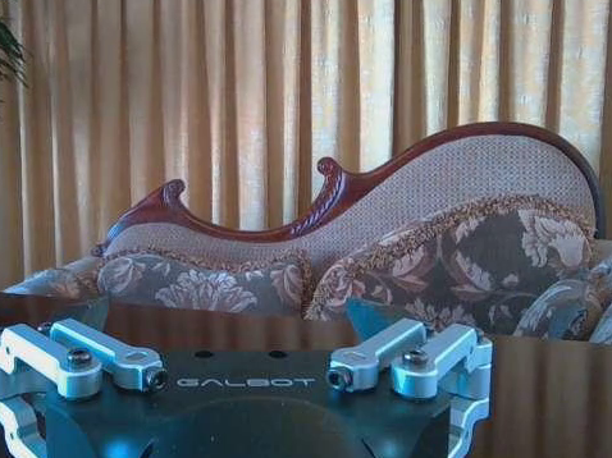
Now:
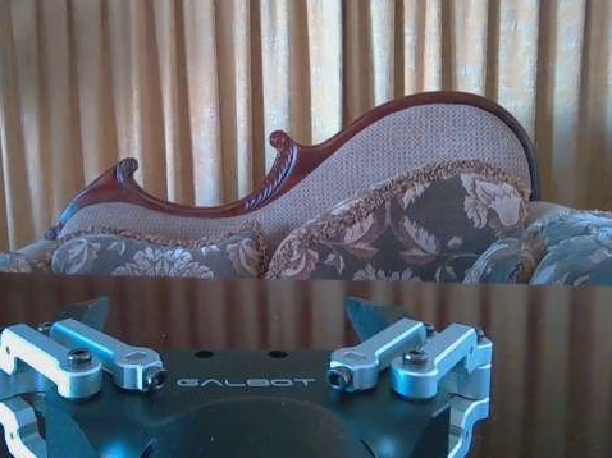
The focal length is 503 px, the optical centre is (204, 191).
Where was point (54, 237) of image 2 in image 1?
[100, 254]
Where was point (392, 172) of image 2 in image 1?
[444, 204]
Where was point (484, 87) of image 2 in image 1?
[545, 118]
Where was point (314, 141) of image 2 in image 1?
[363, 168]
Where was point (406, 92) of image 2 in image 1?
[460, 122]
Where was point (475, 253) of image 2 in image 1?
[533, 294]
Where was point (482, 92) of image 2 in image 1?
[542, 123]
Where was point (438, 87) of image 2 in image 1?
[494, 117]
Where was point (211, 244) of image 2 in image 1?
[256, 270]
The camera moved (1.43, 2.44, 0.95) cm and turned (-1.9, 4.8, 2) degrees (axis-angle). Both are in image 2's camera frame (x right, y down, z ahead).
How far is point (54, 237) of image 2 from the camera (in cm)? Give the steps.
Same point in image 1: (100, 254)
Lens distortion: small
With the camera's turn undone = (100, 254) rotated by (1.9, -4.8, -2) degrees = (58, 243)
Parallax in y = 243 - 237 = 6 px, too small to triangulate
Estimated depth: about 191.0 cm
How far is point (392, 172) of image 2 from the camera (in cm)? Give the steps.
Same point in image 1: (444, 204)
Lens distortion: small
With the camera's turn undone = (444, 204) rotated by (1.9, -4.8, -2) degrees = (394, 180)
Parallax in y = 180 - 172 = 8 px, too small to triangulate
Estimated depth: about 158.1 cm
